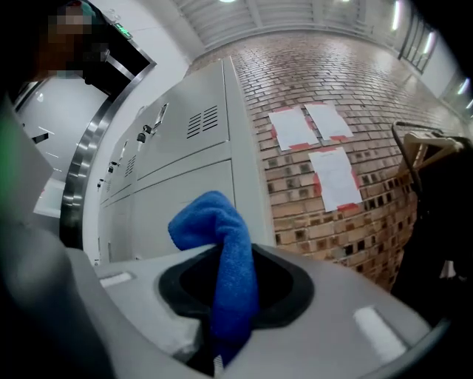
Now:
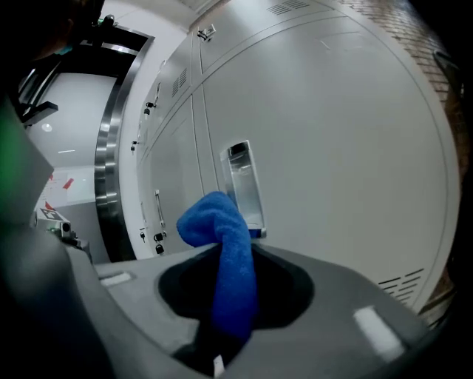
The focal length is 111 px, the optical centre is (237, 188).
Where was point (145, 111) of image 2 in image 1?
[110, 168]
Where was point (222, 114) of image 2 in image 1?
[138, 232]
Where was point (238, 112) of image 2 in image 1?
[143, 239]
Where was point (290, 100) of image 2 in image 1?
[159, 250]
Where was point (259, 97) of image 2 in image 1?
[150, 237]
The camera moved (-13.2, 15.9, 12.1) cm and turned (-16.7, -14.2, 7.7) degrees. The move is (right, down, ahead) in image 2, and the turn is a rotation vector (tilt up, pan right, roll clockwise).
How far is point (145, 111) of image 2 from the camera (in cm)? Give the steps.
Match in image 1: (110, 168)
Lens distortion: too large to triangulate
Estimated depth ≈ 28.4 cm
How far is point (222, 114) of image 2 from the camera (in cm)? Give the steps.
Match in image 1: (138, 232)
Lens distortion: too large to triangulate
Estimated depth ≈ 13.9 cm
